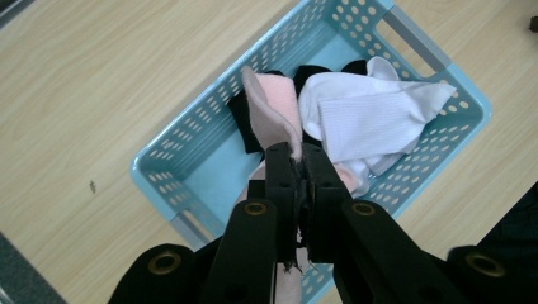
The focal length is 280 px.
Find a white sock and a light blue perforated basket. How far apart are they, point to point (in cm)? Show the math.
White sock: pixel (373, 110), depth: about 30.6 cm
Light blue perforated basket: pixel (177, 136), depth: about 27.8 cm
Difference in the image plane: about 21.2 cm
Depth difference = 30.6 - 27.8 = 2.8 cm
Total distance = sqrt(difference in the image plane^2 + depth difference^2) = sqrt(21.2^2 + 2.8^2) = 21.4 cm
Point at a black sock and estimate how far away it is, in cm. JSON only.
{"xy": [239, 114], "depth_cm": 30.1}
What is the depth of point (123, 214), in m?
0.327
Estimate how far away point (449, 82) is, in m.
0.275
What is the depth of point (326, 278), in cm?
25.6
